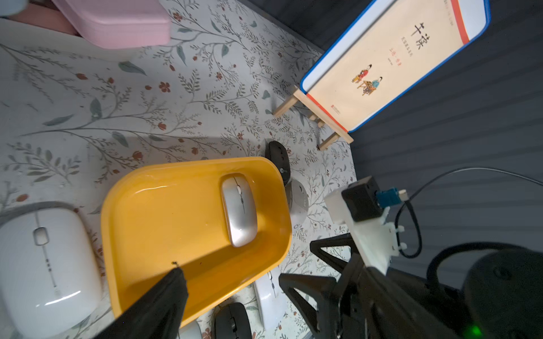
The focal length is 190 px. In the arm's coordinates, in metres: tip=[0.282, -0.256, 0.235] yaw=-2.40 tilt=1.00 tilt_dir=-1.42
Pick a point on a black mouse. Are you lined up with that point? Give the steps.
Black mouse: at (232, 326)
Going straight down, the gripper lands at: (163, 250)
Offset right in the image ≈ 0.103 m
Offset up in the image ≈ -0.101 m
Image right, in the arm's axes = (cos(yaw), sin(yaw)) = (cos(-2.40), sin(-2.40)) = (-0.737, -0.675)
Image up, in the arm's axes = (-sin(yaw), cos(yaw)) = (0.675, -0.737)
Move = offset right × image right + offset up × image up = 0.103 × (-0.737, -0.675) + (-0.101) × (0.675, -0.737) = (-0.144, 0.005) m
Target = tip + move = (0.282, -0.256) + (-0.144, 0.005) = (0.138, -0.251) m
Length of the move = √((-0.144)² + 0.005²) = 0.144 m
Lined up (within 0.02 m)? 0.144 ≥ 0.02, so no
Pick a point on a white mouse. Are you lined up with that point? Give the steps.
White mouse: at (49, 277)
Going straight down, the gripper lands at: (163, 250)
Offset right in the image ≈ -0.094 m
Offset up in the image ≈ -0.014 m
Image right, in the arm's axes = (cos(yaw), sin(yaw)) = (cos(-2.40), sin(-2.40)) = (-0.737, -0.675)
Image up, in the arm's axes = (-sin(yaw), cos(yaw)) = (0.675, -0.737)
Move = offset right × image right + offset up × image up = -0.094 × (-0.737, -0.675) + (-0.014) × (0.675, -0.737) = (0.060, 0.074) m
Target = tip + move = (0.282, -0.256) + (0.060, 0.074) = (0.342, -0.182) m
Length of the move = √(0.060² + 0.074²) = 0.095 m
Lined up (within 0.02 m)? 0.095 ≥ 0.02, so no
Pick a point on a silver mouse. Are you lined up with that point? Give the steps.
Silver mouse: at (238, 201)
Going straight down, the gripper lands at: (163, 250)
Offset right in the image ≈ 0.095 m
Offset up in the image ≈ 0.065 m
Image right, in the arm's axes = (cos(yaw), sin(yaw)) = (cos(-2.40), sin(-2.40)) = (-0.737, -0.675)
Image up, in the arm's axes = (-sin(yaw), cos(yaw)) = (0.675, -0.737)
Move = offset right × image right + offset up × image up = 0.095 × (-0.737, -0.675) + 0.065 × (0.675, -0.737) = (-0.026, -0.112) m
Target = tip + move = (0.282, -0.256) + (-0.026, -0.112) = (0.256, -0.368) m
Length of the move = √((-0.026)² + (-0.112)²) = 0.115 m
Lined up (within 0.02 m)? 0.115 ≥ 0.02, so no
